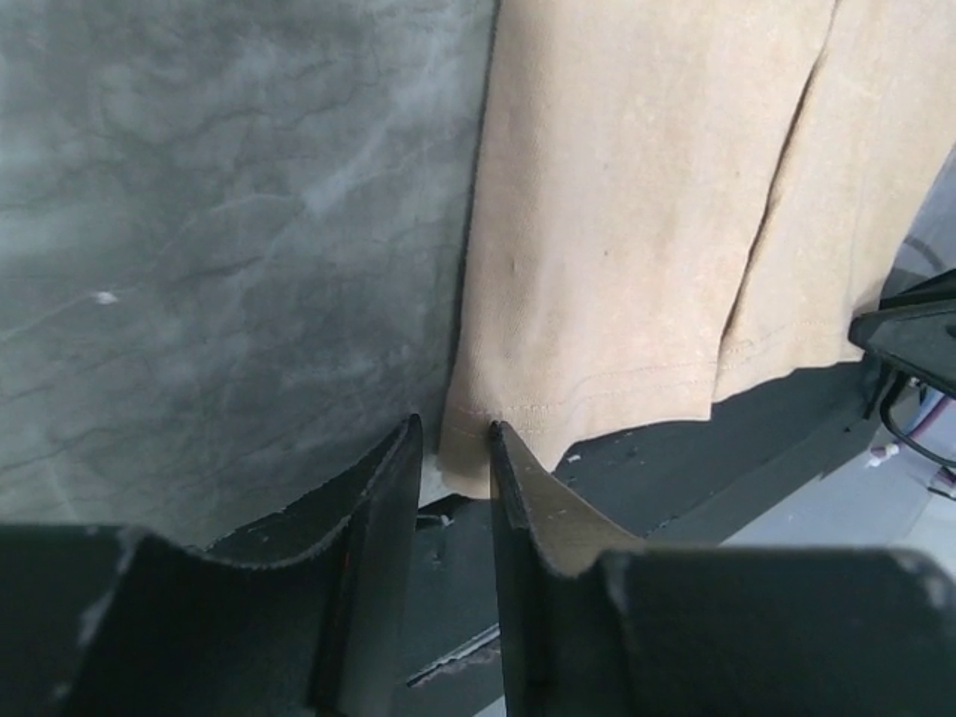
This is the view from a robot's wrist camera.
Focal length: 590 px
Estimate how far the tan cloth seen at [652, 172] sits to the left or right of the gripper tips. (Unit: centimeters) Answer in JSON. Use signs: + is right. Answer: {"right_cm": 5.2}
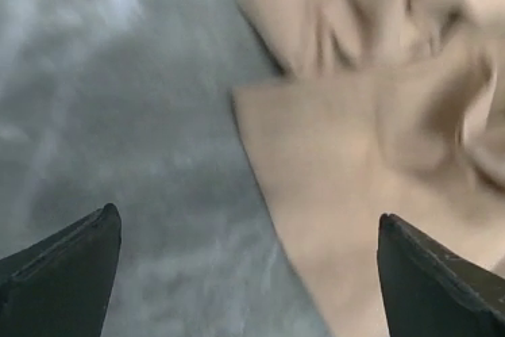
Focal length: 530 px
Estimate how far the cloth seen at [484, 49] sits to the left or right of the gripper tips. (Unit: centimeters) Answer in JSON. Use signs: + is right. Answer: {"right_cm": 9.2}
